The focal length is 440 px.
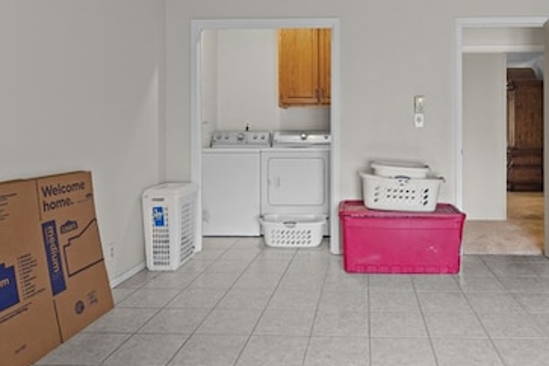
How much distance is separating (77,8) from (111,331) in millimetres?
1856

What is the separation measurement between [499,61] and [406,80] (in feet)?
6.08

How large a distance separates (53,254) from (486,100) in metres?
4.36

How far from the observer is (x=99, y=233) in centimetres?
294

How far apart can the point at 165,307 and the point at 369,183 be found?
1.62 m

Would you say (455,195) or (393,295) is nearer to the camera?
(393,295)

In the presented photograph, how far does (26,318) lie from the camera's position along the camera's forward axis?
2307mm

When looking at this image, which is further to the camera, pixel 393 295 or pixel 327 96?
pixel 327 96

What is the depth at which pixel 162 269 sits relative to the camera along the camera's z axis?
3.63m

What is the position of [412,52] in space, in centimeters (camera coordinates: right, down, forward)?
(118, -112, 351)

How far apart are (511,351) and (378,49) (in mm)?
2482

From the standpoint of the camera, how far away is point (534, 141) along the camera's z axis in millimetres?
7249

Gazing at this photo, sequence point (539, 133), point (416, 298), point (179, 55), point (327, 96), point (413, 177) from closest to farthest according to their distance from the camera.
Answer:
point (416, 298), point (413, 177), point (179, 55), point (327, 96), point (539, 133)

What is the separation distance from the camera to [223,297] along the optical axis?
3.00 meters

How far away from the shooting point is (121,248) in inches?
133

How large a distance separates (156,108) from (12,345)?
81.9 inches

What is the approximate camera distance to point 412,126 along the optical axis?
11.8 feet

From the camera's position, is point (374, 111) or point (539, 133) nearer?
point (374, 111)

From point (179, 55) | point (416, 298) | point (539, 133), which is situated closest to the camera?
point (416, 298)

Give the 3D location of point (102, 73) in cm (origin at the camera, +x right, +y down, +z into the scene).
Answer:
(-110, -73, 303)

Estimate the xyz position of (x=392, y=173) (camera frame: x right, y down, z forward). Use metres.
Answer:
(0.92, -0.08, 3.30)

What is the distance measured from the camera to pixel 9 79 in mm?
2314

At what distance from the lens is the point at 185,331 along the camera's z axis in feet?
8.35
